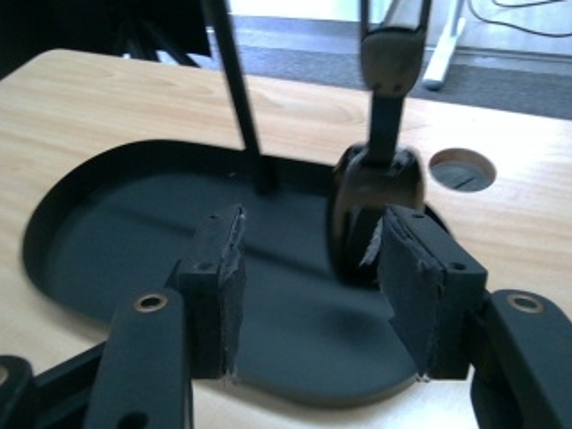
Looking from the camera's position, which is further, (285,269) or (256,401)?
(285,269)

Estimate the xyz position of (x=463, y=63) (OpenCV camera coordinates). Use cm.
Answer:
(69.1, -58.8, 151.4)

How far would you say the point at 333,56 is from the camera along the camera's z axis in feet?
5.388

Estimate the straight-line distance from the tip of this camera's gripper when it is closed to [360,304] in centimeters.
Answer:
14.4

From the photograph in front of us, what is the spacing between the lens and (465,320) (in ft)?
0.241

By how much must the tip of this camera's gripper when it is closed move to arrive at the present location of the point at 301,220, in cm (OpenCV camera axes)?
(0.4, -0.2, 17.5)

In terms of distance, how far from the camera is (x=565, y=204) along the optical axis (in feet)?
0.906

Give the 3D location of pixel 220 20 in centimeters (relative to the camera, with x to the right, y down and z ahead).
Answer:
(-3.3, -9.9, 19.6)

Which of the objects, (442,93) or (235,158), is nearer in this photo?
(235,158)

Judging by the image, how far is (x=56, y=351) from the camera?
24.3cm

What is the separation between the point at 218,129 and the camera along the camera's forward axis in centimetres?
37.2

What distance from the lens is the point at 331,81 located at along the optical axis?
1.531 metres

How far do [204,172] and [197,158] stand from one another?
1.5 cm

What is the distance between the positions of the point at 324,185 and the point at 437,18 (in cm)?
174.1

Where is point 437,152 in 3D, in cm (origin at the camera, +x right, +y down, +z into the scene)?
(12.4, -5.1, 32.1)

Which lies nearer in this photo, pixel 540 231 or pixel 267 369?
pixel 267 369

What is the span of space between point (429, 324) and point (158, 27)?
1567 millimetres

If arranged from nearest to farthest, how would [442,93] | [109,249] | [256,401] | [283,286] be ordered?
1. [256,401]
2. [283,286]
3. [109,249]
4. [442,93]

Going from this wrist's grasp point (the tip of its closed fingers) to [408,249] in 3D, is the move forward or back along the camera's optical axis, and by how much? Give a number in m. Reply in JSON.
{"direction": "back", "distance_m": 0.029}

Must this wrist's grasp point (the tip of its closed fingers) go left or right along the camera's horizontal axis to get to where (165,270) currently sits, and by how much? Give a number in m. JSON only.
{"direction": "left", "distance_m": 0.092}

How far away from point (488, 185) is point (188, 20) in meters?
1.321

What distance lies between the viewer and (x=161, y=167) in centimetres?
33.2

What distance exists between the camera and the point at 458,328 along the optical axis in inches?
2.94

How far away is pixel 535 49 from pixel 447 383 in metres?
1.746

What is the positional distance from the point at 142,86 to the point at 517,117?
0.381 meters

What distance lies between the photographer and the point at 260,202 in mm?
302

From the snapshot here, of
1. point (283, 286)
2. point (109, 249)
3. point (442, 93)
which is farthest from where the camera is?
point (442, 93)
